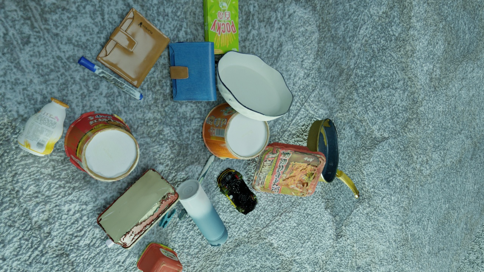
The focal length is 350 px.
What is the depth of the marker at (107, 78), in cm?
72.6
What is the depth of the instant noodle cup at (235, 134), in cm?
86.3
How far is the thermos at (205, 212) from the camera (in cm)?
89.5
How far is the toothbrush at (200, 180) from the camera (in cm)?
90.3
